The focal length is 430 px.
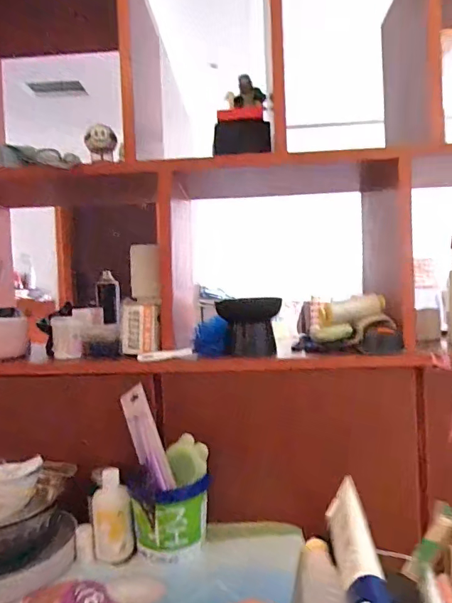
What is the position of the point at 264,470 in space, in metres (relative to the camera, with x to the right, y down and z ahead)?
(0.073, 0.323, 0.829)

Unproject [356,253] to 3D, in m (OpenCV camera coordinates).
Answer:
(0.354, -0.130, 1.175)

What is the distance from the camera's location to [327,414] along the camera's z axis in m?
0.830

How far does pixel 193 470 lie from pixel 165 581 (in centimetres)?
16.2

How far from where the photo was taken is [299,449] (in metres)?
0.834

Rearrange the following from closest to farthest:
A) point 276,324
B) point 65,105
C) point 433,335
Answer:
point 433,335 < point 276,324 < point 65,105

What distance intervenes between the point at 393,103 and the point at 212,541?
3.378 ft

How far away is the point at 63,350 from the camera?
863 millimetres

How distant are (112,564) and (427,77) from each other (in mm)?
1034

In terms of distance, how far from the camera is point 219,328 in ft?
2.786

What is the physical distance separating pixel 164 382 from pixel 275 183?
1.833 ft

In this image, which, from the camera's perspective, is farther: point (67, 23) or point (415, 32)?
point (67, 23)

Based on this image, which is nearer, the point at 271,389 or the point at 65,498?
the point at 65,498

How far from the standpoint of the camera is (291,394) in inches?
32.93

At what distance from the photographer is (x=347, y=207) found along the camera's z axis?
111.8 cm

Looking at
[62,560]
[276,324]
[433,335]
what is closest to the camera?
[62,560]

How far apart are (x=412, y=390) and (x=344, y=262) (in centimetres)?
48.9

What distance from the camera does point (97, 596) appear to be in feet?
1.825

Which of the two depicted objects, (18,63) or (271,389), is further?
(18,63)

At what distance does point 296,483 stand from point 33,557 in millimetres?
465

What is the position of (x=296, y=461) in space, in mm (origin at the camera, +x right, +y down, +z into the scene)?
(136, 308, 832)

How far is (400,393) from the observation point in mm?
797

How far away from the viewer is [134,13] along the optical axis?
3.194 feet
